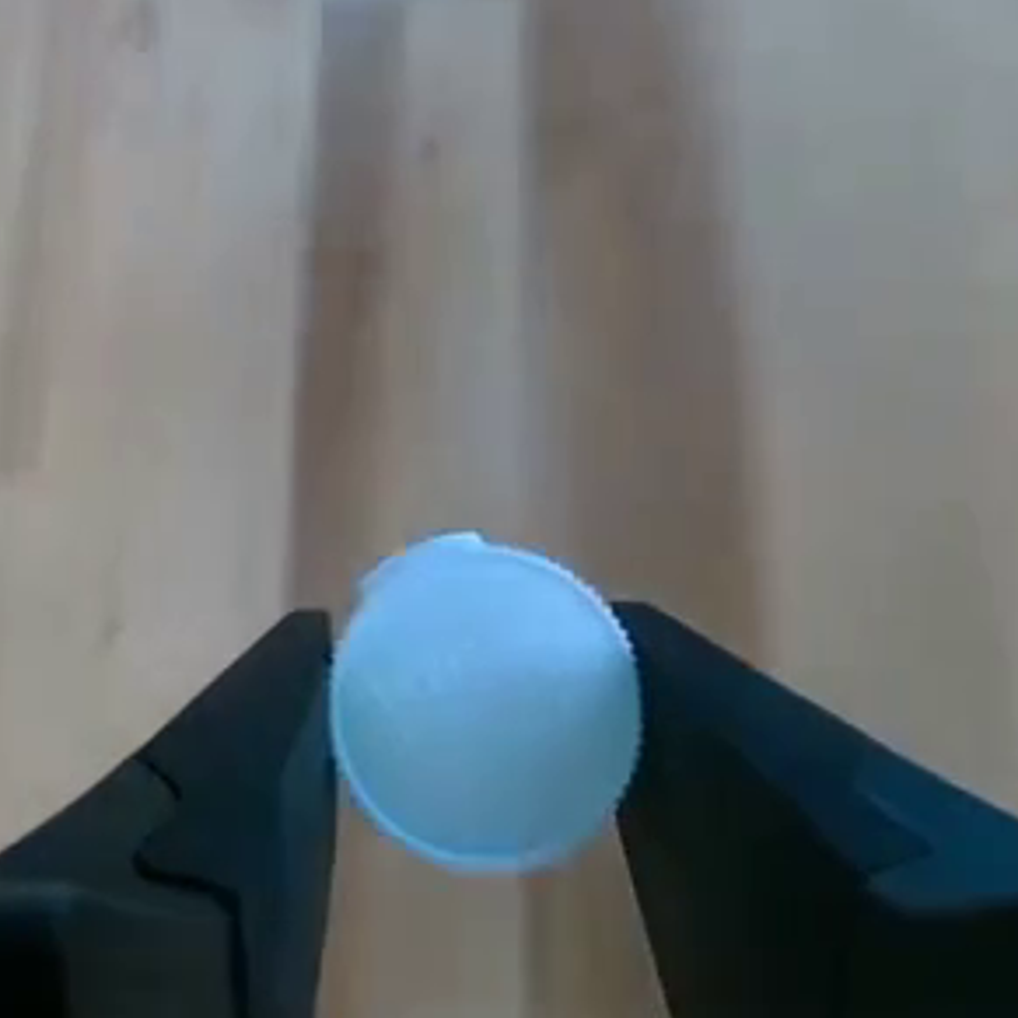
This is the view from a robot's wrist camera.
> Hey, how wide's the white cap at 484,662?
A. 2.6 centimetres B. 3.9 centimetres
A.
